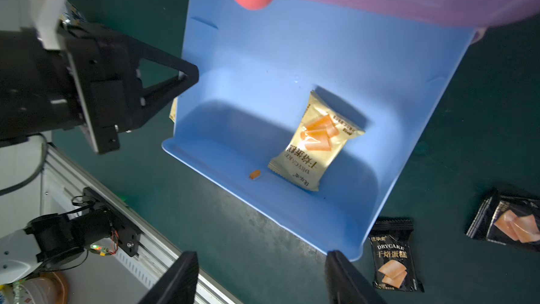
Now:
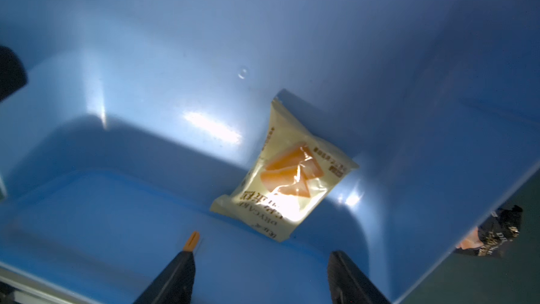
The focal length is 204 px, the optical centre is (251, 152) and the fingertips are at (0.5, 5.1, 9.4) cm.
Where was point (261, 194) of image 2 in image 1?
[300, 149]
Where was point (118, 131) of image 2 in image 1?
[226, 111]
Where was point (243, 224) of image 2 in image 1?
[287, 176]
